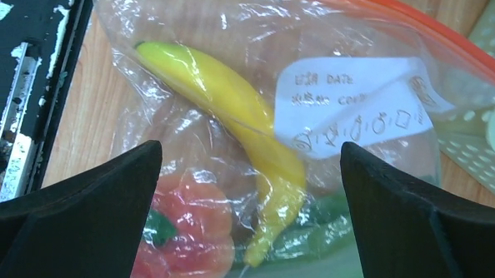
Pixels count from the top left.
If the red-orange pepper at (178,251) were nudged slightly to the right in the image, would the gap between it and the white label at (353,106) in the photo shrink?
yes
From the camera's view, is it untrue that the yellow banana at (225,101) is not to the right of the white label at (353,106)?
no
